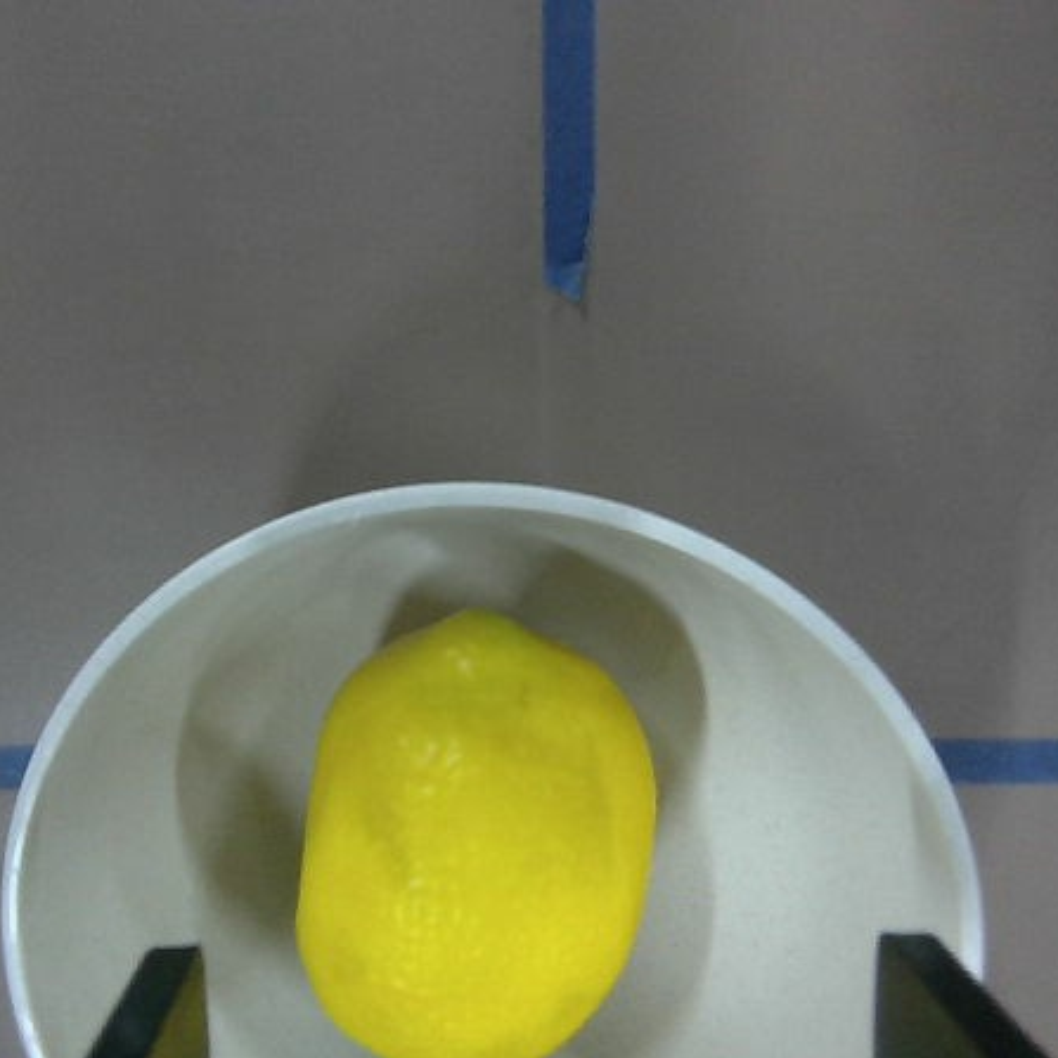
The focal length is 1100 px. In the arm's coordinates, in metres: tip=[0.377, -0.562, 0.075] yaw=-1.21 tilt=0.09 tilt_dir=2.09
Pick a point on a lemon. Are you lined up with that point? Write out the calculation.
Lemon: at (481, 810)
Going straight down, the gripper lands at: (536, 896)
Gap right in the picture ≈ -0.010 m
Gap up in the picture ≈ 0.014 m
Picture right, in the arm's axes = (cos(yaw), sin(yaw)) = (cos(-1.21), sin(-1.21)) = (0.353, -0.936)
Picture up, in the arm's axes = (-sin(yaw), cos(yaw)) = (0.936, 0.353)
Move = gap right · picture right + gap up · picture up = -0.010 · (0.353, -0.936) + 0.014 · (0.936, 0.353) = (0.010, 0.014) m
New position = tip + move = (0.377, -0.562) + (0.010, 0.014) = (0.387, -0.548) m
Length of the move = √(0.010² + 0.014²) = 0.017 m
Lined up (within 0.02 m)? 0.017 < 0.02, so yes
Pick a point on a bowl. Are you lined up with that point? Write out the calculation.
Bowl: at (813, 834)
Going straight down, the gripper lands at: (536, 896)
Gap right in the picture ≈ 0.050 m
Gap up in the picture ≈ 0.002 m
Picture right, in the arm's axes = (cos(yaw), sin(yaw)) = (cos(-1.21), sin(-1.21)) = (0.353, -0.936)
Picture up, in the arm's axes = (-sin(yaw), cos(yaw)) = (0.936, 0.353)
Move = gap right · picture right + gap up · picture up = 0.050 · (0.353, -0.936) + 0.002 · (0.936, 0.353) = (0.020, -0.046) m
New position = tip + move = (0.377, -0.562) + (0.020, -0.046) = (0.397, -0.608) m
Length of the move = √(0.020² + (-0.046)²) = 0.050 m
Lined up (within 0.02 m)? 0.050 ≥ 0.02, so no
